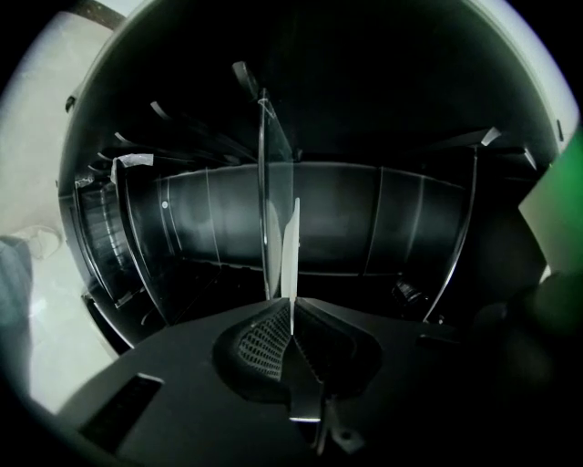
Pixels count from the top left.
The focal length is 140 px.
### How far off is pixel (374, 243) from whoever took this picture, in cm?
31.7 centimetres

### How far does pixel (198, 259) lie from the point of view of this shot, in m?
0.410 metres

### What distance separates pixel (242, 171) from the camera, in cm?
30.4 centimetres

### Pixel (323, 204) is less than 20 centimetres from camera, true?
no

